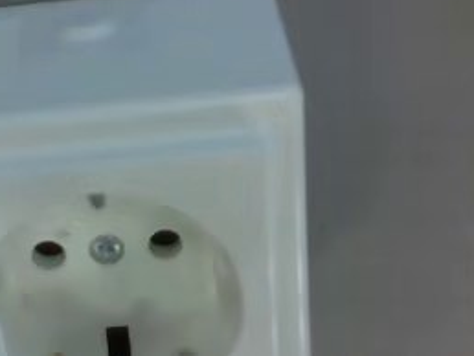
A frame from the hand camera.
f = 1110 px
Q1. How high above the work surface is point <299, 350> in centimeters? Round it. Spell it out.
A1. five centimetres

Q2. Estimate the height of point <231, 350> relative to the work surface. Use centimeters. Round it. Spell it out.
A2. five centimetres

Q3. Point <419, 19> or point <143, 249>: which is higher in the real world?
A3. point <143, 249>

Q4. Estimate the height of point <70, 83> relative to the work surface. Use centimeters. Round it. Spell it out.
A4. four centimetres

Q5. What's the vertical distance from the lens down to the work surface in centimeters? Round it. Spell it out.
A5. eighteen centimetres

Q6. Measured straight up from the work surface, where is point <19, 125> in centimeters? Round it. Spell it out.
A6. five centimetres

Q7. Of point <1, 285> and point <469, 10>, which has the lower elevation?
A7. point <469, 10>

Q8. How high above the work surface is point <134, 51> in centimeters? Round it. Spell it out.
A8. three centimetres

